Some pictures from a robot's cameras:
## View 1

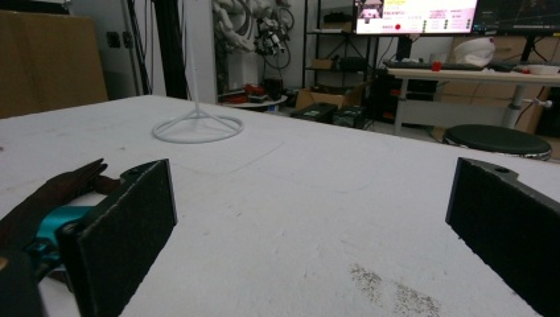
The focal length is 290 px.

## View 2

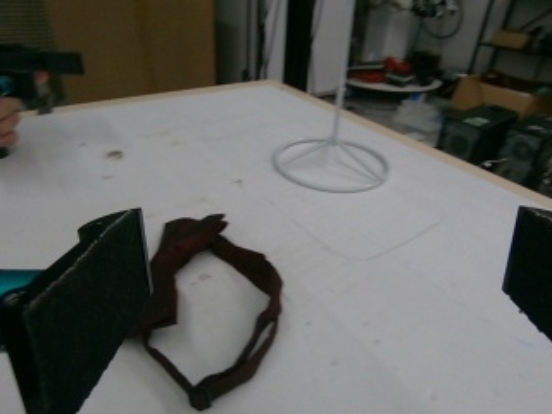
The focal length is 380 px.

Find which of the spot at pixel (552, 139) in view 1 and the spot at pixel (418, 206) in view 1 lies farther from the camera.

the spot at pixel (552, 139) in view 1

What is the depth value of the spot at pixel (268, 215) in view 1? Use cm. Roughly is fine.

about 23 cm

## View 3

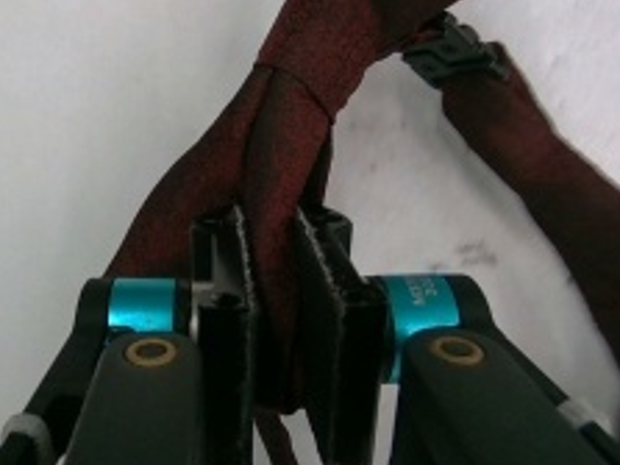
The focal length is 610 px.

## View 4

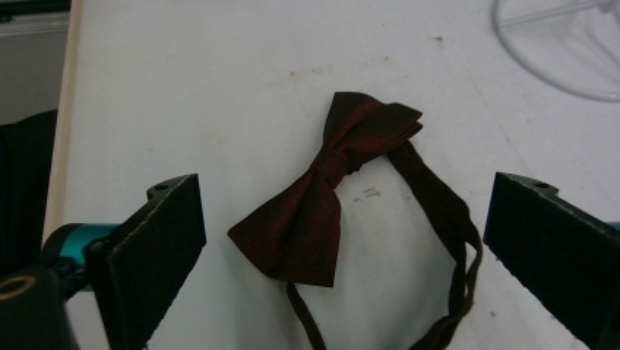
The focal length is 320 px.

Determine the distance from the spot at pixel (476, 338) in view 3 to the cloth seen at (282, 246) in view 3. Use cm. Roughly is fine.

about 3 cm

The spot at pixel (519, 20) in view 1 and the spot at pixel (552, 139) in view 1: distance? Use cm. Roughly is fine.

about 104 cm

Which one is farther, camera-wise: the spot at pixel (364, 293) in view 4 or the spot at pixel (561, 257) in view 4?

the spot at pixel (364, 293) in view 4

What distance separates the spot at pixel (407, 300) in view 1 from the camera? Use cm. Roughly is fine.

about 16 cm

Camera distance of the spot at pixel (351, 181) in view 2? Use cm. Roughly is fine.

about 41 cm

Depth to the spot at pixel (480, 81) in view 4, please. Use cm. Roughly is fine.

about 23 cm

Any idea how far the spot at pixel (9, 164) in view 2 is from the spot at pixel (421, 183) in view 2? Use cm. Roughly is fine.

about 45 cm

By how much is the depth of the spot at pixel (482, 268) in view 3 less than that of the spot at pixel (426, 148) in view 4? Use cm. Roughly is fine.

5 cm

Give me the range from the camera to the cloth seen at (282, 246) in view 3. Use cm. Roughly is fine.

about 10 cm

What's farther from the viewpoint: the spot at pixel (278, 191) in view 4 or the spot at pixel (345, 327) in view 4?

the spot at pixel (278, 191) in view 4

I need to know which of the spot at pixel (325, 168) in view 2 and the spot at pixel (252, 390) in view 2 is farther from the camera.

the spot at pixel (325, 168) in view 2

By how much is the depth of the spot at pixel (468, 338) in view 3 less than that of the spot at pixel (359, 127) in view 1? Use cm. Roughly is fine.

182 cm

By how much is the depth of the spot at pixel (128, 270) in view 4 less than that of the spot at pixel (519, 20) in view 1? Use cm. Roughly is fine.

132 cm

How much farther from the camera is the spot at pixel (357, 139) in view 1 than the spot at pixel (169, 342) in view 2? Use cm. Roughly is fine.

18 cm

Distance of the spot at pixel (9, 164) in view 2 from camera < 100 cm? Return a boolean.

true

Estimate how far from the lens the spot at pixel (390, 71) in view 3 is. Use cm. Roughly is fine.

about 16 cm

